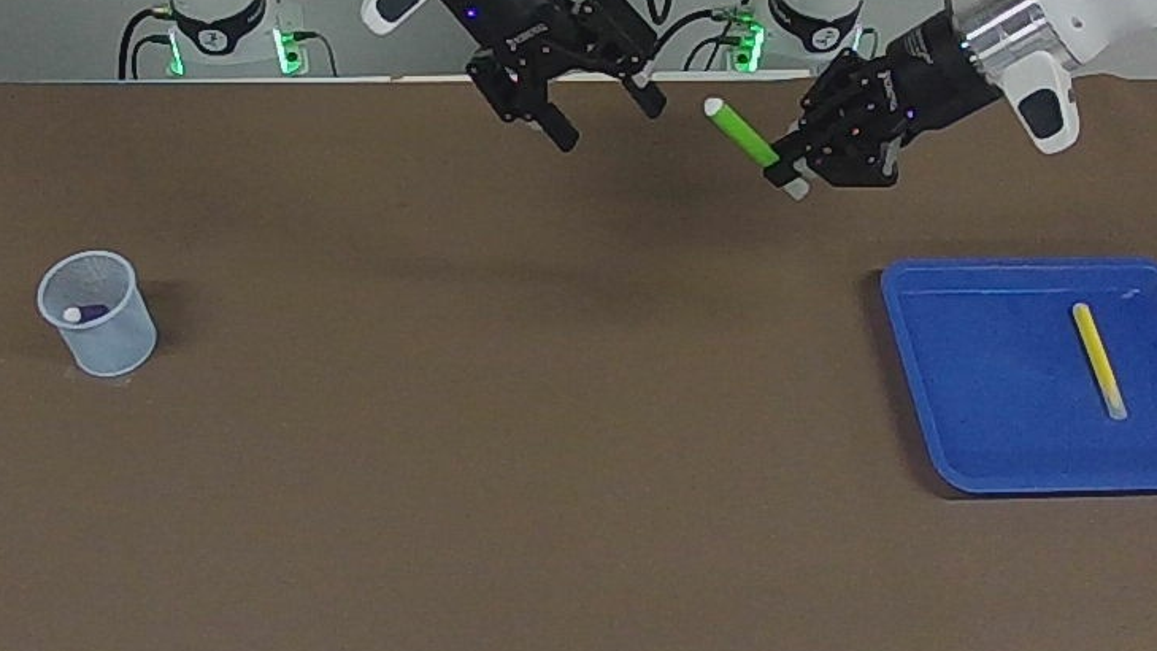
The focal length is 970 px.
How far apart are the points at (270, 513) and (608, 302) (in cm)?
40.5
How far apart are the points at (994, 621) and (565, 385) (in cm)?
43.9
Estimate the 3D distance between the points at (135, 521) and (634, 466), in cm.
46.9
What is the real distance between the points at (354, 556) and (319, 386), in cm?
18.2
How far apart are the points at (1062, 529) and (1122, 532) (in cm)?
5.6
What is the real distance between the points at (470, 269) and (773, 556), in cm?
43.0
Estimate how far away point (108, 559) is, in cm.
88.1
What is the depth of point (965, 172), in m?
1.164
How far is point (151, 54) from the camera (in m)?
1.436
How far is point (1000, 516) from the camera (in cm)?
91.3
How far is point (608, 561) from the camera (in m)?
0.888
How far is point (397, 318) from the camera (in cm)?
103.6
